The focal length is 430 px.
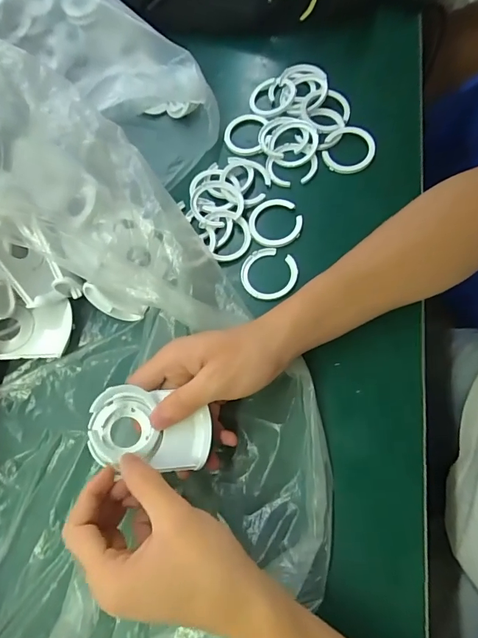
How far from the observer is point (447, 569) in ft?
1.458

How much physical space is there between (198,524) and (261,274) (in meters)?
0.222

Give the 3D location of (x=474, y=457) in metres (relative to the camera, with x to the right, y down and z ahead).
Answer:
(0.250, 0.147, 0.454)

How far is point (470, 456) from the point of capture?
461 mm

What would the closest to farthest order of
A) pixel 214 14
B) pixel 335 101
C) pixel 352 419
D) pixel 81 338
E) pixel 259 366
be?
pixel 259 366, pixel 352 419, pixel 81 338, pixel 335 101, pixel 214 14

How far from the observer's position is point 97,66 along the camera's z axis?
0.510m

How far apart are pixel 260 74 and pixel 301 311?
334 millimetres

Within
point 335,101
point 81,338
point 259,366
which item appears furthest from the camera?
point 335,101

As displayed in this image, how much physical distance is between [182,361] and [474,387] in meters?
0.357

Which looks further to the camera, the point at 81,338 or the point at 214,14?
the point at 214,14

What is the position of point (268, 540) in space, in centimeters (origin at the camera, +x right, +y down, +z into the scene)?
(2.1, 16.1, 31.1)

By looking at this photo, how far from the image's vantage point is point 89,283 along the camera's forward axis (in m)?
0.368

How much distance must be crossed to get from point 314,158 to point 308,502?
321 mm

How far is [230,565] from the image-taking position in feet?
0.801

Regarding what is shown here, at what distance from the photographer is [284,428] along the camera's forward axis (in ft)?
1.104

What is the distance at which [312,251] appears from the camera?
15.79 inches

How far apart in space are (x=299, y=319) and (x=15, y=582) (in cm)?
30.4

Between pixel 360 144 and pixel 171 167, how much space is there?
19.8 centimetres

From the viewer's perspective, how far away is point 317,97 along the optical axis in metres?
0.450

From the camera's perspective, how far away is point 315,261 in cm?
39.6

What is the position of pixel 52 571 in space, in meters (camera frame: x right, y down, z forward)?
(-0.144, 0.195, 0.330)

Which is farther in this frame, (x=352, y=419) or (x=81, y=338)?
(x=81, y=338)

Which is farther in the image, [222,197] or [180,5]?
[180,5]
